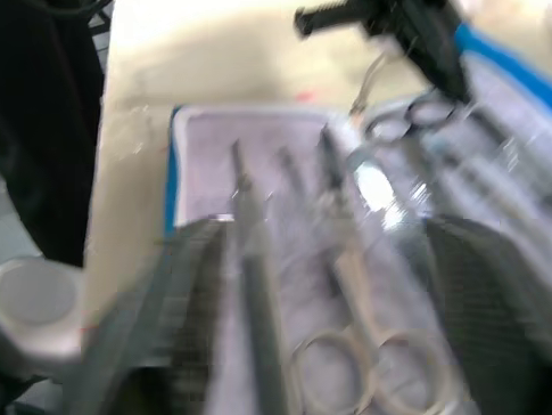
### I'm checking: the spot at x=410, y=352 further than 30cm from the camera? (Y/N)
N.

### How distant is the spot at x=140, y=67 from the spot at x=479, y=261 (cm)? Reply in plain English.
Roughly 32.6cm.

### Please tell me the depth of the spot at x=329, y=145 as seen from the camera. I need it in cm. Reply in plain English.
22.1cm from the camera.

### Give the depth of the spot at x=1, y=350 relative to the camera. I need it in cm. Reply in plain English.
Depth: 31.9cm.

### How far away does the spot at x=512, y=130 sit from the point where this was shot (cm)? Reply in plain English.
The spot at x=512, y=130 sits about 20.6cm away.

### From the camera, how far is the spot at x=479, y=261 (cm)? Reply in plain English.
Around 7.5cm.

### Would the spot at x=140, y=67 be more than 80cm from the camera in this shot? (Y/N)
N.

